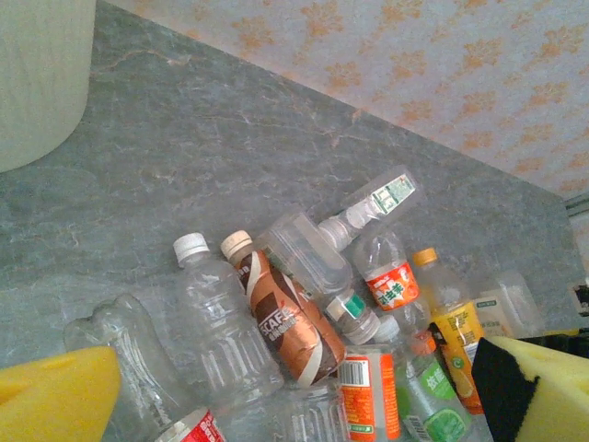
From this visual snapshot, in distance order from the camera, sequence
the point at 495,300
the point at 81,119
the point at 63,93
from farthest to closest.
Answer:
1. the point at 495,300
2. the point at 81,119
3. the point at 63,93

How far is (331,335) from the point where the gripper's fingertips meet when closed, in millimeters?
264

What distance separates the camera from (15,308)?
29.3 centimetres

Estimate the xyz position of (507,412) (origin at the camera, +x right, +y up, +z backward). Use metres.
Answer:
(0.048, -0.042, -0.079)

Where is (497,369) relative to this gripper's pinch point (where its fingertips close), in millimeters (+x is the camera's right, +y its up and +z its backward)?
(47, 1, 11)

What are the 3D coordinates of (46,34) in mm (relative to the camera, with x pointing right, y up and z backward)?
(-155, 119, -228)

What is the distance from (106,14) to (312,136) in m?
0.296

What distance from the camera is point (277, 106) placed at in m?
0.504

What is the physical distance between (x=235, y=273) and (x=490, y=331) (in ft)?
1.116

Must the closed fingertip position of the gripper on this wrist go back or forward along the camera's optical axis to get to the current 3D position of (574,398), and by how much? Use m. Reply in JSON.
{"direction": "back", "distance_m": 0.033}

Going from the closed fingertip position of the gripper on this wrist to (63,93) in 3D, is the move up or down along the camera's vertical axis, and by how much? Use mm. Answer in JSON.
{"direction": "up", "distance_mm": 141}

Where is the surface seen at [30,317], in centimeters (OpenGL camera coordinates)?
(-21.3, -7.8, -29.5)

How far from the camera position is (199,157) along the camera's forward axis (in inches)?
16.49

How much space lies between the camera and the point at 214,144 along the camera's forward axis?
436 mm

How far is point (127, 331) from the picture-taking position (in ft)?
0.962

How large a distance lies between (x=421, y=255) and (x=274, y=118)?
26.8cm

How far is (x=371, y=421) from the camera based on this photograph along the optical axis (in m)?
0.337

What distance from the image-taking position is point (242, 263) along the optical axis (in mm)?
362

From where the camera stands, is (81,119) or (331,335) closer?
(331,335)

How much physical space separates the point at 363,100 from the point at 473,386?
428 millimetres

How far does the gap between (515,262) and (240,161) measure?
19.97 inches

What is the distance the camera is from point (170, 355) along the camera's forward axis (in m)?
0.331

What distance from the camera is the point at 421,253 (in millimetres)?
470

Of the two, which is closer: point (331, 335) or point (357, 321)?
point (331, 335)

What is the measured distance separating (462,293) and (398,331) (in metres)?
0.115

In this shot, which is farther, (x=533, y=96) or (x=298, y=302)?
(x=533, y=96)

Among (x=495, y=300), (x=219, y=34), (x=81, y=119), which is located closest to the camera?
(x=81, y=119)
